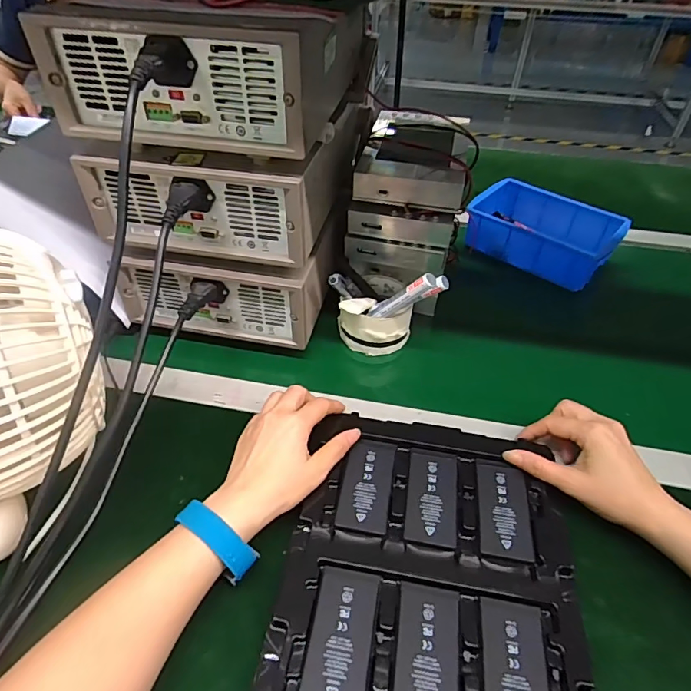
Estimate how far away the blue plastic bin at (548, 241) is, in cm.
66.0
